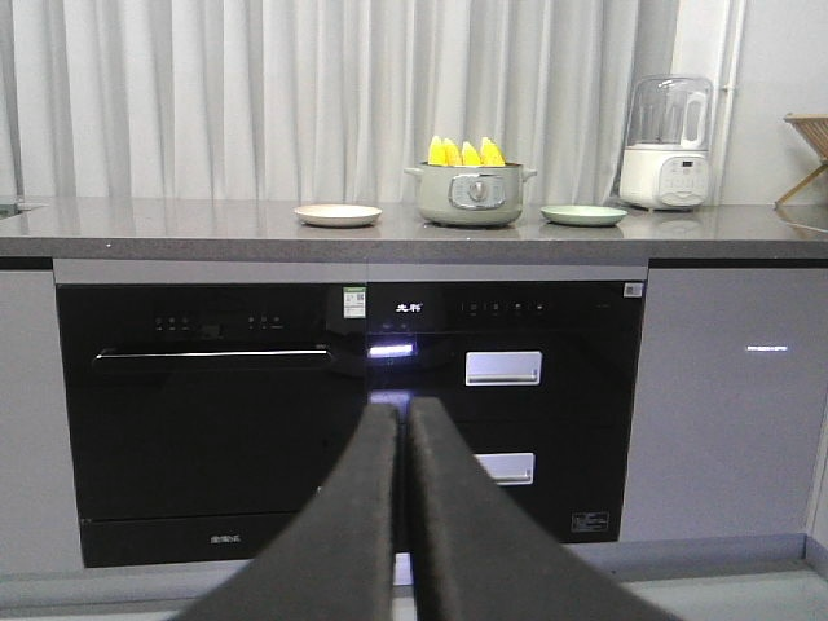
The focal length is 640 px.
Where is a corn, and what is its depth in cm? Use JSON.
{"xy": [466, 154], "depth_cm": 152.6}
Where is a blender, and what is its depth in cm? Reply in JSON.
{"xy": [663, 144], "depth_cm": 178.9}
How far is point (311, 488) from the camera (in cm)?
135.9
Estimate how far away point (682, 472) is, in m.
1.457
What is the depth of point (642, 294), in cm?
134.4
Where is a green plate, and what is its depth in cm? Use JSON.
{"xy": [582, 215], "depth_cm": 158.2}
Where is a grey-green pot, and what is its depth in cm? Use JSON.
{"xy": [472, 194], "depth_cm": 134.4}
